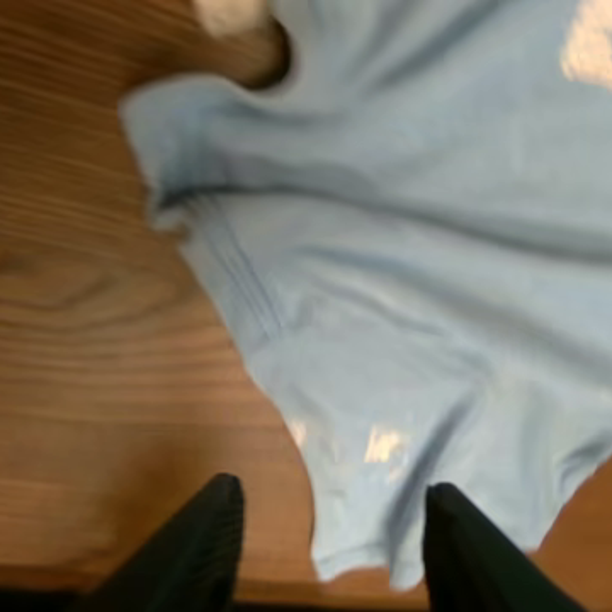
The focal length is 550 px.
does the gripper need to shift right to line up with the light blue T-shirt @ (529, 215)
yep
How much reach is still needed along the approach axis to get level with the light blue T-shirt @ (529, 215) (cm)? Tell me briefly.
The approach-axis offset between the TCP and the light blue T-shirt @ (529, 215) is 15.8 centimetres.
